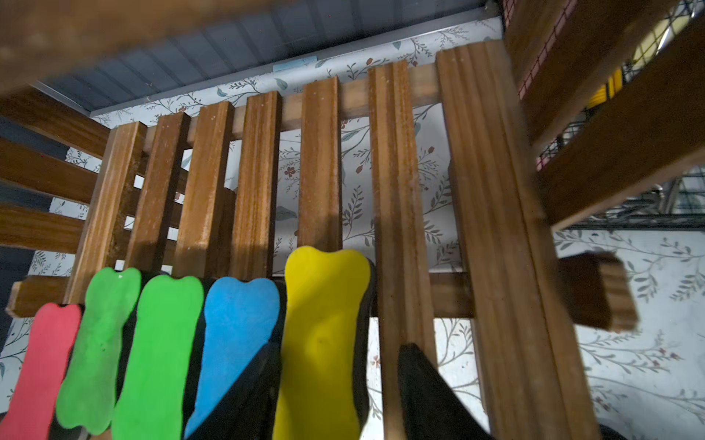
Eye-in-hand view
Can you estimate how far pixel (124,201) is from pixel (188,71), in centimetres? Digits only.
36.0
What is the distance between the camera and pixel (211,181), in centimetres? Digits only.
15.9
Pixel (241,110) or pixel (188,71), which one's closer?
pixel (241,110)
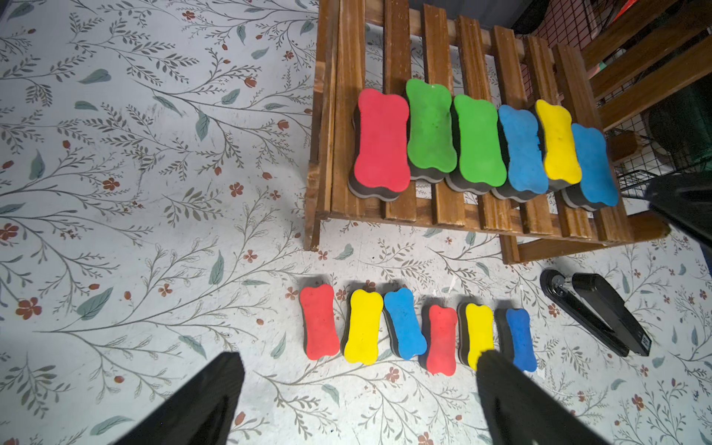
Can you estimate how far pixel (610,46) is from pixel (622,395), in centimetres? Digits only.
42.6
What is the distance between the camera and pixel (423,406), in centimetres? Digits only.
28.7
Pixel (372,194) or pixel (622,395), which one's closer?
pixel (372,194)
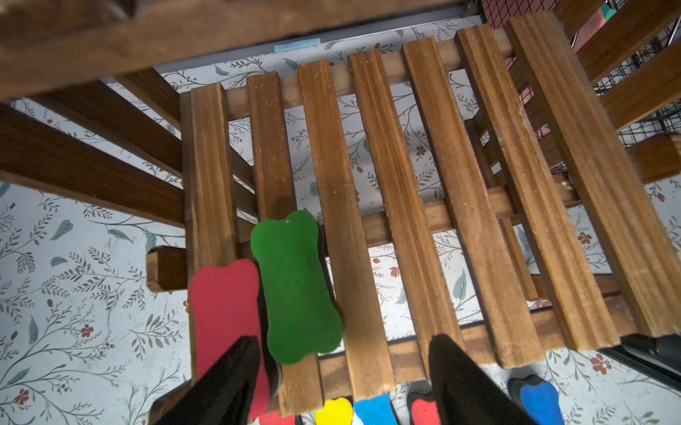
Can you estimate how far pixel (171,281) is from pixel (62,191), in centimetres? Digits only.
6.4
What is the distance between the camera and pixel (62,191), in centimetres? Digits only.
9.3
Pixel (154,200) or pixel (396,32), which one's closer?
pixel (154,200)
